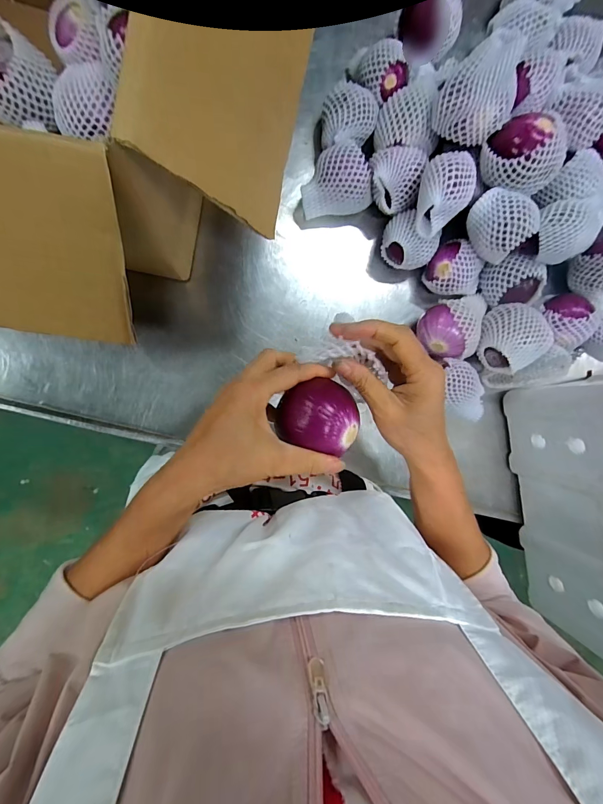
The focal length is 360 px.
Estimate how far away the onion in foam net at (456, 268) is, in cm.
51.7
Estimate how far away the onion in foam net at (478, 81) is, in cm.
42.8
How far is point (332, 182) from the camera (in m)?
0.459
